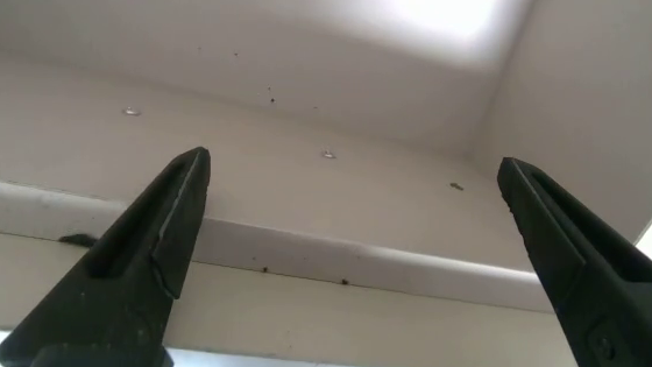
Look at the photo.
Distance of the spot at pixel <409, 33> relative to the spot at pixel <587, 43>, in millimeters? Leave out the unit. 94
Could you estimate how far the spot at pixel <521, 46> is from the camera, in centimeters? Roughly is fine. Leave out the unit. 22
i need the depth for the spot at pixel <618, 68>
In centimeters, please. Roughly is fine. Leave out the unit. 16
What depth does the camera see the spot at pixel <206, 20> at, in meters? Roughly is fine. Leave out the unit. 0.22
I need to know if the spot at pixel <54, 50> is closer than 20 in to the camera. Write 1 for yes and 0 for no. 1
